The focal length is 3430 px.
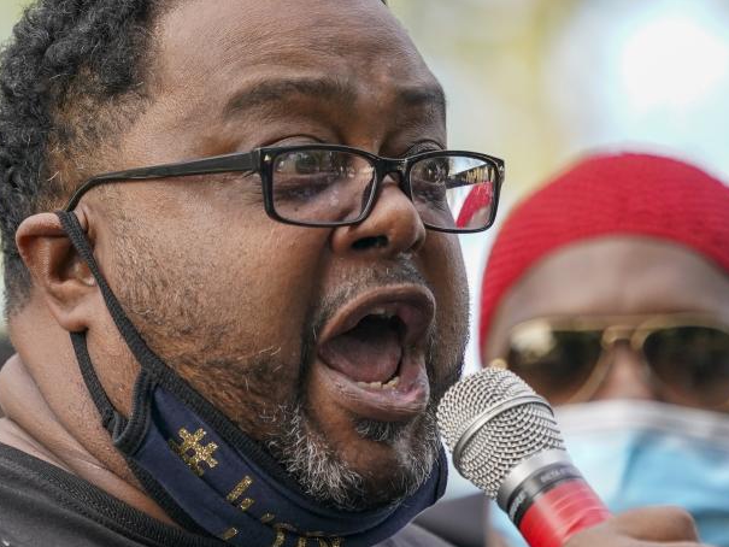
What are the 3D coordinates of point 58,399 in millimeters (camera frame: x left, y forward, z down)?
(537, 6030, 221)

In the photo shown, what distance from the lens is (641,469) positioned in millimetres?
9506

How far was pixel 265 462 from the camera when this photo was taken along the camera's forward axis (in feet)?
18.9

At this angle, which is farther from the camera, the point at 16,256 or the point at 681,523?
the point at 16,256

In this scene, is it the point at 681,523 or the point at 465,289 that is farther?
the point at 465,289

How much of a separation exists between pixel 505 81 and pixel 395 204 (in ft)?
72.0

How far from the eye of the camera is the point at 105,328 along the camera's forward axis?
5.93 metres

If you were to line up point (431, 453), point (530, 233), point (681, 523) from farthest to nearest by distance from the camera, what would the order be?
point (530, 233) > point (431, 453) > point (681, 523)

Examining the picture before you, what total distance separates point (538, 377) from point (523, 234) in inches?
27.3

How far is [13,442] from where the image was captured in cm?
600

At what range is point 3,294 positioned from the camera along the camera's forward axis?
6655 millimetres

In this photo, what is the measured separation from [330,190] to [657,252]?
389 cm

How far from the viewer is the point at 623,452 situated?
942 centimetres

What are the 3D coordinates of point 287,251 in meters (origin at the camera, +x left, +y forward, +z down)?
(0.13, 5.77, -0.04)

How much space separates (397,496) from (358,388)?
20 centimetres

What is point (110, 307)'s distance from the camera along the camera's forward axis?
5.91m

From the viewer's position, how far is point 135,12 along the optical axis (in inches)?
245

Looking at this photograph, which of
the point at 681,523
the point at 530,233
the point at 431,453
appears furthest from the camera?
the point at 530,233

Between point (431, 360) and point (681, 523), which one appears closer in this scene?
point (681, 523)

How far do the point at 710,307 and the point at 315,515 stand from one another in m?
3.96

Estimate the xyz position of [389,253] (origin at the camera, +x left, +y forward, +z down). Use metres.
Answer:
(-0.04, 5.94, -0.03)

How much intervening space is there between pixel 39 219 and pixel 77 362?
27cm

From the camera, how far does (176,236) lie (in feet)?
19.2
